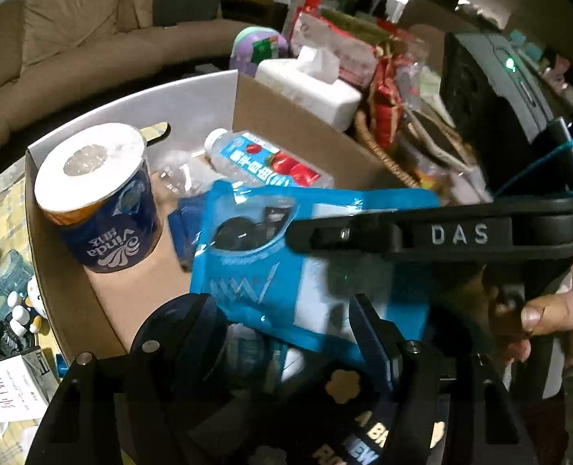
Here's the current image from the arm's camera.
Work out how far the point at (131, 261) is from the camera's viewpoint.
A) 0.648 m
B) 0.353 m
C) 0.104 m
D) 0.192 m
D
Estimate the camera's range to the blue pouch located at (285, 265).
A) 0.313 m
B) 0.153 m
B
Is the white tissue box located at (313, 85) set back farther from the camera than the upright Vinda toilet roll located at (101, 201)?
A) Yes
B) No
A
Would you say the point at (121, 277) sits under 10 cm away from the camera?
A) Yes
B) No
B
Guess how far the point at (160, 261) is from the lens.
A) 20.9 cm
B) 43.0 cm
A
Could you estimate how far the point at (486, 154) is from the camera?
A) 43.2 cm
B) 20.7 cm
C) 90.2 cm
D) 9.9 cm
D
